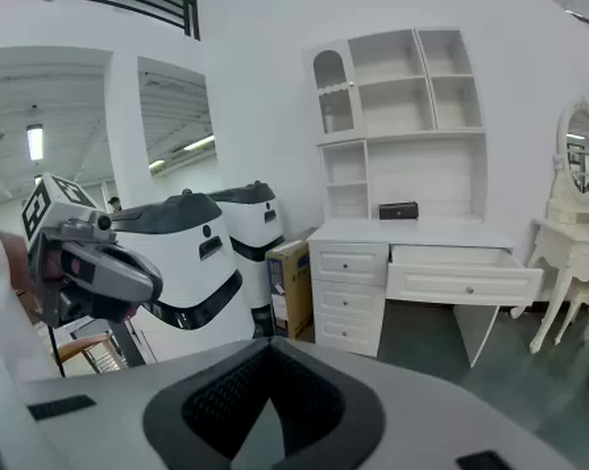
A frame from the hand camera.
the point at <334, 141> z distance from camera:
1.171 m.
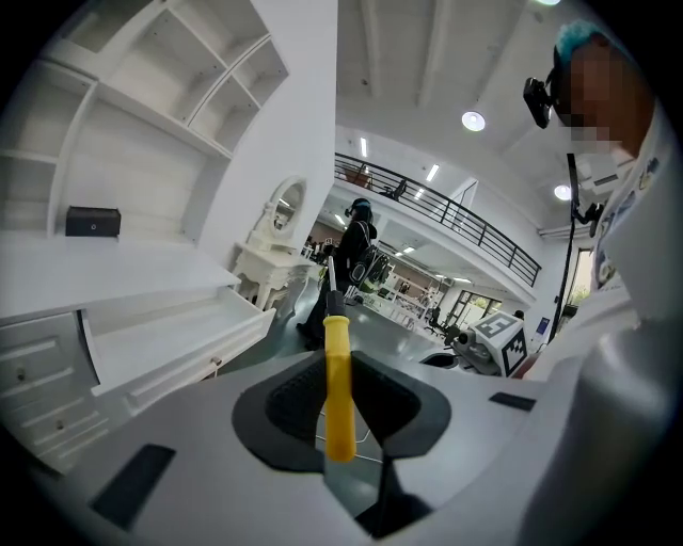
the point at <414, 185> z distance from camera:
3.922 m.
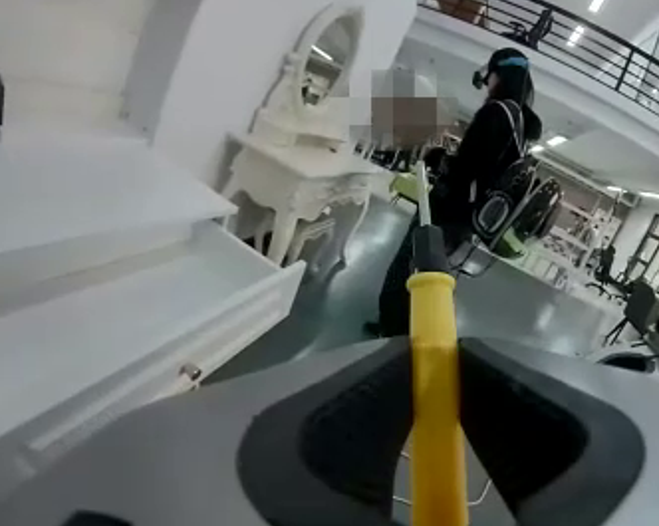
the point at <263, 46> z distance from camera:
1.126 m.
